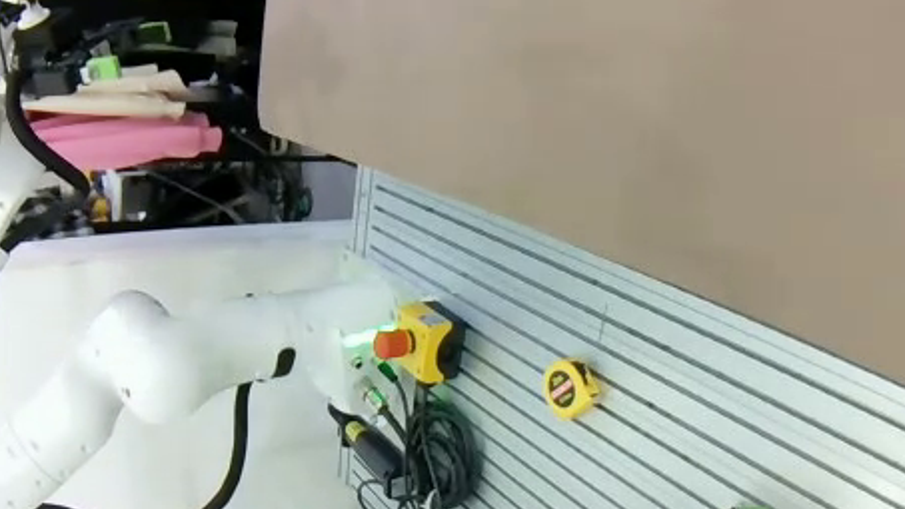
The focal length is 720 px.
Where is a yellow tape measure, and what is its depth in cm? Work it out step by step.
Position in the image: (572, 390)
Edge pixels: (556, 362), (582, 413)
Span in the image = √((582 − 556)² + (413 − 362)²) = 57 px
Physical span ≈ 6.0 cm
Distance = focal length × physical span ÷ span in the image = 720 × 6.0 ÷ 57 = 75.8 cm
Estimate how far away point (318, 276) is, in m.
2.19
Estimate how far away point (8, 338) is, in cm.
155.6
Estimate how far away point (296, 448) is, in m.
2.29
